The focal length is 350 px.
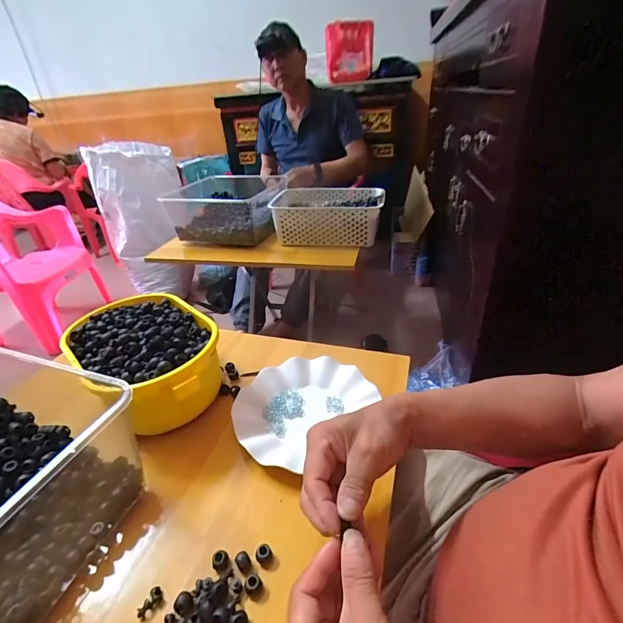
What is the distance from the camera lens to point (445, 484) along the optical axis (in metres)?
0.424

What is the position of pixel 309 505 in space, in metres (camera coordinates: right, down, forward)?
(-0.001, 0.161, 0.294)

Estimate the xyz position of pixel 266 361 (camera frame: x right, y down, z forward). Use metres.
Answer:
(-0.082, 0.091, 0.639)

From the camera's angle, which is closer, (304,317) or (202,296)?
(304,317)

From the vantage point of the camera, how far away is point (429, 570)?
35.3 cm

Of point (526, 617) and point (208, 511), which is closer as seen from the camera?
point (526, 617)

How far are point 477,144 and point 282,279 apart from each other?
4.147 feet

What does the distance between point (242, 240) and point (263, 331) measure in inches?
23.72

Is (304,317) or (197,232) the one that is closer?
(197,232)

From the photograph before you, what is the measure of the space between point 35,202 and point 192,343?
8.286ft

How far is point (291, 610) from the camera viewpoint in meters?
0.241

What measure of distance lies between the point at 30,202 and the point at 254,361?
2464mm

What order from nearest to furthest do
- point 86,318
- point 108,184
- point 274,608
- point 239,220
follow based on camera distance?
point 274,608, point 86,318, point 239,220, point 108,184

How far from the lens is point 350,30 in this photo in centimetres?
165.6

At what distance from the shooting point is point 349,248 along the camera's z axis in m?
0.970

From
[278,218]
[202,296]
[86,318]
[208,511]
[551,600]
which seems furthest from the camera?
[202,296]

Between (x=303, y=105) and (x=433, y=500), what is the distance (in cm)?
151.1

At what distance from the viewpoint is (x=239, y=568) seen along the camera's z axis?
0.320 meters

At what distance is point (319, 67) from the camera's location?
1872 millimetres

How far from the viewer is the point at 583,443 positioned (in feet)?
1.195

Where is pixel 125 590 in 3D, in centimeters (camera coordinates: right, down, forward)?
(-16.5, 24.8, 31.4)

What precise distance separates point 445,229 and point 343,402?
60.40 inches

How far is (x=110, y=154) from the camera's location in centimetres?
145.5
